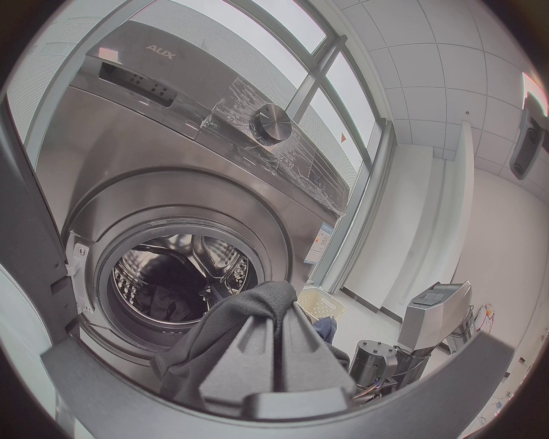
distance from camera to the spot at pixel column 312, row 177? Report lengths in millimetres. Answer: approx. 270 mm
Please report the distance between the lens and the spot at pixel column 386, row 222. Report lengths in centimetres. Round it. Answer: approx. 197 cm
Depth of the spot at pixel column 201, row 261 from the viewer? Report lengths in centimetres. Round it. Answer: approx. 51 cm
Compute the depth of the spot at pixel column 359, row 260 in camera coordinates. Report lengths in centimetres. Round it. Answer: approx. 208 cm
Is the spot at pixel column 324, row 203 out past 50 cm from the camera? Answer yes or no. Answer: no
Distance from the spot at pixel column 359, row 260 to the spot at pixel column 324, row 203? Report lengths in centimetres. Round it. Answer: approx. 225 cm
